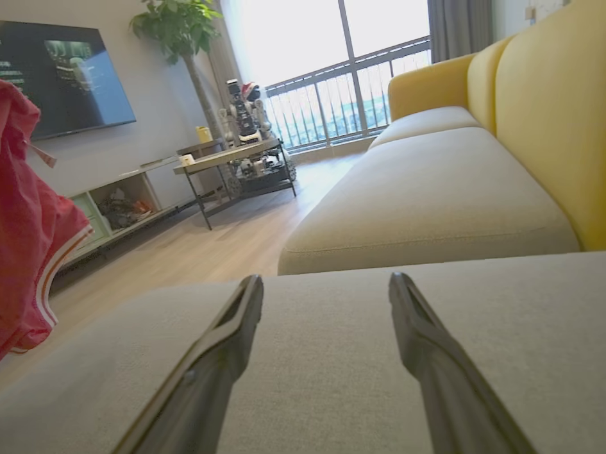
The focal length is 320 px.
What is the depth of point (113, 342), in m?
0.43
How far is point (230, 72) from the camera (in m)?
3.75
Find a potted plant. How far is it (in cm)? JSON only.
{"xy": [174, 21], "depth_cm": 276.4}
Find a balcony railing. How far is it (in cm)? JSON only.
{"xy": [328, 106], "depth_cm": 382.9}
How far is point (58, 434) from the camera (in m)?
0.29
